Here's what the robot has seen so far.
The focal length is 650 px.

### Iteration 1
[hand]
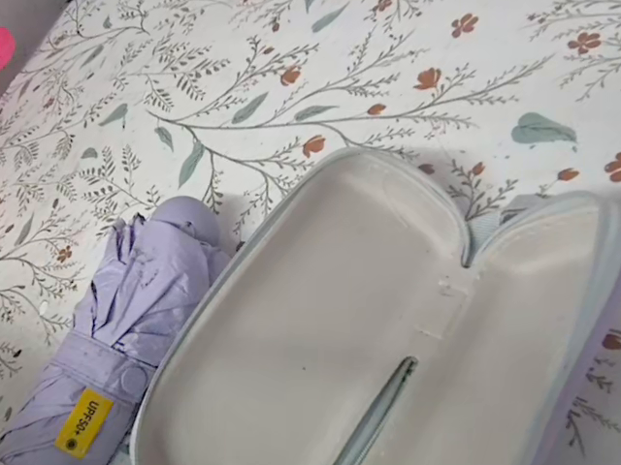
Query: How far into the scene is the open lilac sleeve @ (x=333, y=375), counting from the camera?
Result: 0.298 m
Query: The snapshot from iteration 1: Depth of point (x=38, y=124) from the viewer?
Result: 0.610 m
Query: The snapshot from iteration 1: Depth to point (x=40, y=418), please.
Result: 0.313 m

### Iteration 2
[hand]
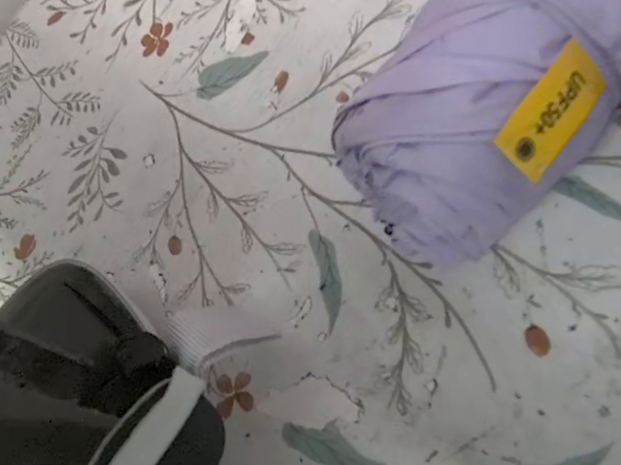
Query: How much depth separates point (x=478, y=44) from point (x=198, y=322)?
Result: 0.052 m
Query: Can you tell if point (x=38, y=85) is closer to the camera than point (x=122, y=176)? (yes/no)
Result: no
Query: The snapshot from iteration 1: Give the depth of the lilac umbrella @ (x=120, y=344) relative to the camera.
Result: 0.328 m

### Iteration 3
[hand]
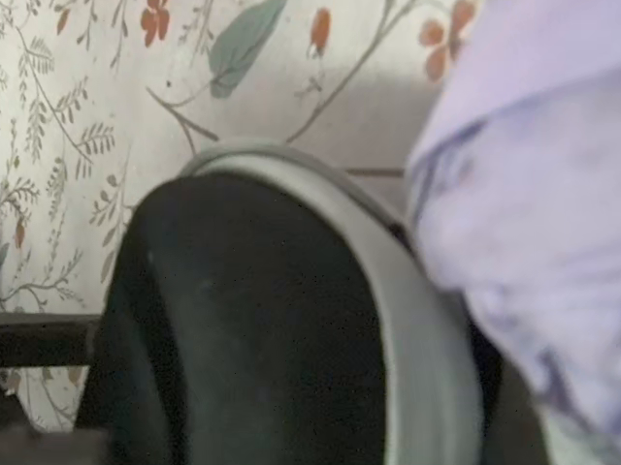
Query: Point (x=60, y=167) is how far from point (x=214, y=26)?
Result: 0.100 m
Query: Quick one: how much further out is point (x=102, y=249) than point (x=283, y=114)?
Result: 0.058 m

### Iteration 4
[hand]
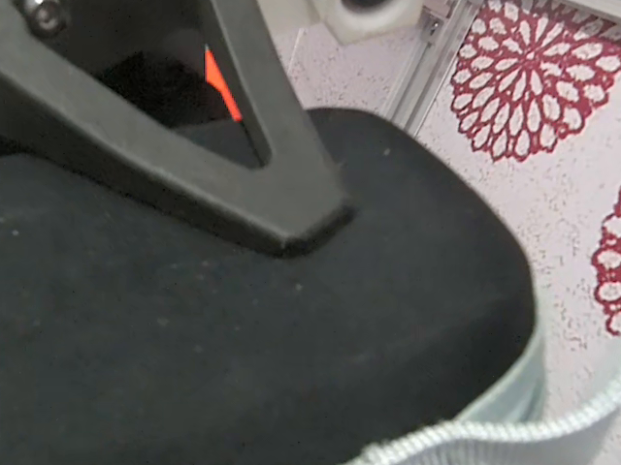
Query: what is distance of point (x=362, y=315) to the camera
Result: 0.103 m
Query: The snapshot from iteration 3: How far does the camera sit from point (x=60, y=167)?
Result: 0.237 m
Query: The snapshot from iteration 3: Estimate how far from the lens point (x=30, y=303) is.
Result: 0.243 m

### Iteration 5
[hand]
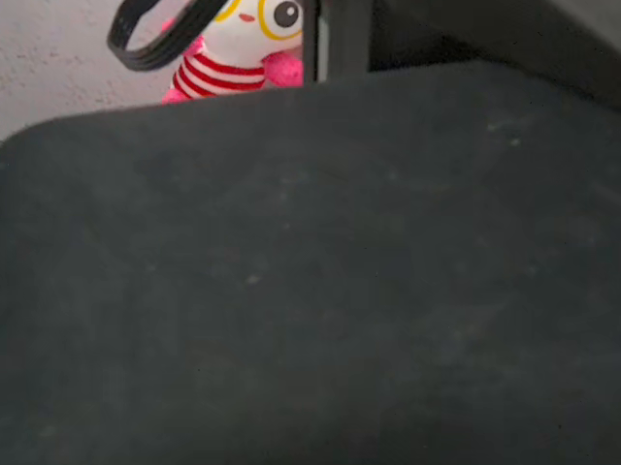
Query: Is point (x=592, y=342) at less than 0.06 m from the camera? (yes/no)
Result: no

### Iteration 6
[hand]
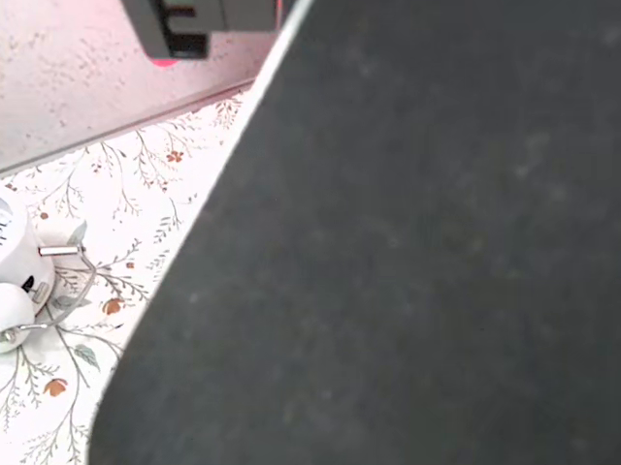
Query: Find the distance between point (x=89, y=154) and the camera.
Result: 0.482 m
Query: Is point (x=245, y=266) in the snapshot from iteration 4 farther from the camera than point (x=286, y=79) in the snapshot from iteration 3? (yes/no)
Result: no
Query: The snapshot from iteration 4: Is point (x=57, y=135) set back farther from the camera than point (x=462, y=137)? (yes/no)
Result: no
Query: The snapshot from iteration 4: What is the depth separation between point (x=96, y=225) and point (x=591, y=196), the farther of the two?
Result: 0.547 m
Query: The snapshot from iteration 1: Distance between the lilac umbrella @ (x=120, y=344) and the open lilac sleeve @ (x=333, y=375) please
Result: 0.114 m
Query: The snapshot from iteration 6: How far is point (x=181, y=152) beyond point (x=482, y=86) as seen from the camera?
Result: 0.399 m
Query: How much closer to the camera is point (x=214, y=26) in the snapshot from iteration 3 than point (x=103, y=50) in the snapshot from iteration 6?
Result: 0.395 m
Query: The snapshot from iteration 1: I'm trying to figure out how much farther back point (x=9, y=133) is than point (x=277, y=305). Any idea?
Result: 0.325 m
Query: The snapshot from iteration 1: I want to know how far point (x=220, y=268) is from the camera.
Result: 0.361 m
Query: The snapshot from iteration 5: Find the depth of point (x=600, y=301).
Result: 0.087 m
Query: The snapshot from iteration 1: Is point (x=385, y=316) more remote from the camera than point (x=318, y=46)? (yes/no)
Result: no
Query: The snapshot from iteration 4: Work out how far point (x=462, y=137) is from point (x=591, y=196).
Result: 0.177 m
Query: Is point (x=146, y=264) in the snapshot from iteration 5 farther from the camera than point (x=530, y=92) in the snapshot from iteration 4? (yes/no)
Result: no
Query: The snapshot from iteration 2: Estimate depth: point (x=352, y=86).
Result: 0.242 m
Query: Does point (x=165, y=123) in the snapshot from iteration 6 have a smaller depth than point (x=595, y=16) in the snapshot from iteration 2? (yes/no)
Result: no
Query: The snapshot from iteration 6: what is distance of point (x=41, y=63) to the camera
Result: 0.543 m
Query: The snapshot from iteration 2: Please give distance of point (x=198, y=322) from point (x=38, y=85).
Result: 0.172 m
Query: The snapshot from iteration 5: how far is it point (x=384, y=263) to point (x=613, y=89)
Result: 0.050 m
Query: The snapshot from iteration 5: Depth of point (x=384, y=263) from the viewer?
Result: 0.092 m
